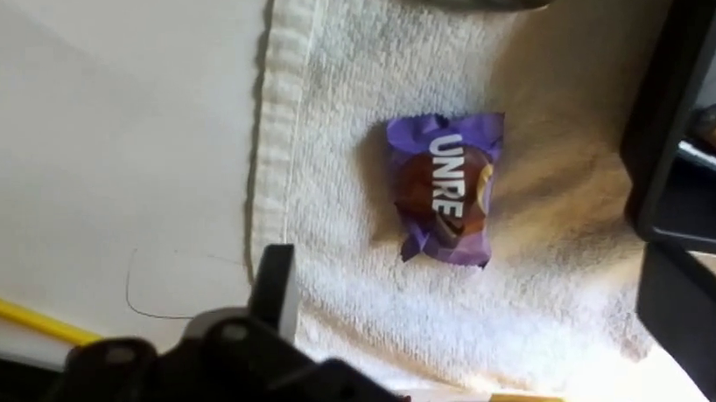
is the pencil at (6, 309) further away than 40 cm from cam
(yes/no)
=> No.
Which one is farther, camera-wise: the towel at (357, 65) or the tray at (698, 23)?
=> The towel.
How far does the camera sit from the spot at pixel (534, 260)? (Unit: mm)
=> 274 mm.
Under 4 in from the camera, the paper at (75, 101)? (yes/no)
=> No.
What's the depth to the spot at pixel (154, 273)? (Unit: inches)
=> 10.9 in.
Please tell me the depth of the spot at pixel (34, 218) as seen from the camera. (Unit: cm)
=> 26.4 cm.
